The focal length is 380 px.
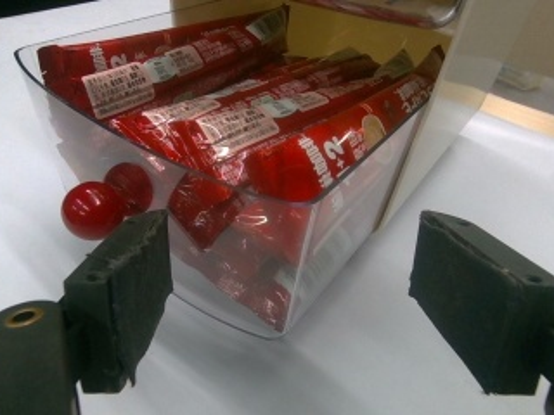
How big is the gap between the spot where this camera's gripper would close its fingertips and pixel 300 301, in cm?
3.2

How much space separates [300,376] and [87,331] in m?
0.09

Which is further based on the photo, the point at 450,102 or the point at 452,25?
the point at 450,102

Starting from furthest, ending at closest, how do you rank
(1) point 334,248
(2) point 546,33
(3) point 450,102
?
1. (2) point 546,33
2. (3) point 450,102
3. (1) point 334,248

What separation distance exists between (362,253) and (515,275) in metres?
0.11

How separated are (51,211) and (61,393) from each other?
0.535 feet

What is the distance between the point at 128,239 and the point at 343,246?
3.30 inches

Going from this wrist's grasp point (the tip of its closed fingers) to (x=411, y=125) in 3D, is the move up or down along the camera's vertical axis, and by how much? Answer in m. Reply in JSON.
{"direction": "up", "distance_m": 0.034}

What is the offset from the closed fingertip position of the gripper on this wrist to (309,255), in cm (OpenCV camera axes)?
(0.7, 0.8, 0.0)

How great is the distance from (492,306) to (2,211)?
0.683 ft

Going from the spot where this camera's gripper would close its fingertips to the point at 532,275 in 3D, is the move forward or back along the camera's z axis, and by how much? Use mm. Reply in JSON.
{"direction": "back", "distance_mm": 44}

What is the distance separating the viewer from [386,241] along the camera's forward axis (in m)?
0.19

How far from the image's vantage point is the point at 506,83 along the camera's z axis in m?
1.99

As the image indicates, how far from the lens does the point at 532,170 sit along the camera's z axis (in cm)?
24.9

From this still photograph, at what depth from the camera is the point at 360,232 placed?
15.0 centimetres

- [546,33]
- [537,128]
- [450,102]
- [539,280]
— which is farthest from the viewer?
[546,33]

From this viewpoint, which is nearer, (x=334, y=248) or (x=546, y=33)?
(x=334, y=248)

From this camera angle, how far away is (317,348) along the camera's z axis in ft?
0.48

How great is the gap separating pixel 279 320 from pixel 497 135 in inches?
9.20

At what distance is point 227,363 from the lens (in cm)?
13.7

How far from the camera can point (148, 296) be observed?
79 mm

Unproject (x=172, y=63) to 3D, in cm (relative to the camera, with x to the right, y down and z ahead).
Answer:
(-4.8, -6.7, 17.0)

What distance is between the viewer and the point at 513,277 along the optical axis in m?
0.07

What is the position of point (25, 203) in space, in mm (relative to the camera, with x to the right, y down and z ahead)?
(-130, -2, 186)

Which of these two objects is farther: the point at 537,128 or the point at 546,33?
the point at 546,33

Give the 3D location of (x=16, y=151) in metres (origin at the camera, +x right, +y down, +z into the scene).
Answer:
(-0.156, -0.034, 0.216)

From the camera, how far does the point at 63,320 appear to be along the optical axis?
6.1 centimetres
